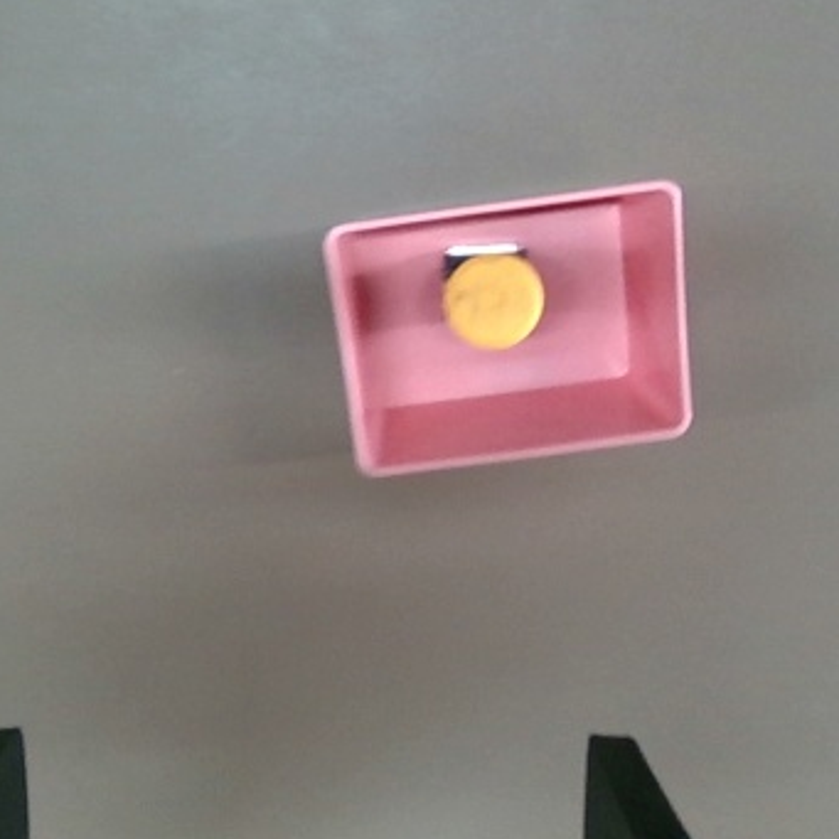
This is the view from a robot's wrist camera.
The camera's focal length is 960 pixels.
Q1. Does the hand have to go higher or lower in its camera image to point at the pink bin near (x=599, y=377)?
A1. up

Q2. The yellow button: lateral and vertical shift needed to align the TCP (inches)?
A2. right by 2.4 in / up by 3.2 in

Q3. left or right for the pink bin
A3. right

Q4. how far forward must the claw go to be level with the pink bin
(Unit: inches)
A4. about 12.4 in

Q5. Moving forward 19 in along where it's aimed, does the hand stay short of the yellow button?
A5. no

